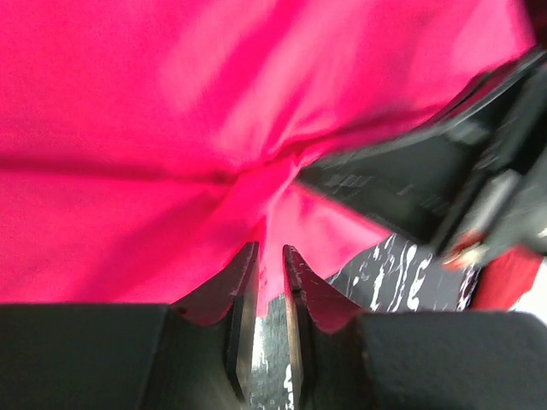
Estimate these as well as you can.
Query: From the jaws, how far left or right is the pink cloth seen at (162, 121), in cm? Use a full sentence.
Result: Centering the tool tip on the pink cloth seen at (162, 121) calls for a sideways translation of 4.5 centimetres left.
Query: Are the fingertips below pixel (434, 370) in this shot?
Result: No.
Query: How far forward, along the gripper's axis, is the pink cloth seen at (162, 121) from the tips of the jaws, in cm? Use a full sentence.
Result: The axial distance from the jaws to the pink cloth seen at (162, 121) is 3.5 centimetres.
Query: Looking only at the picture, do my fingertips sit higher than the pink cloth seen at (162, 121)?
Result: No.
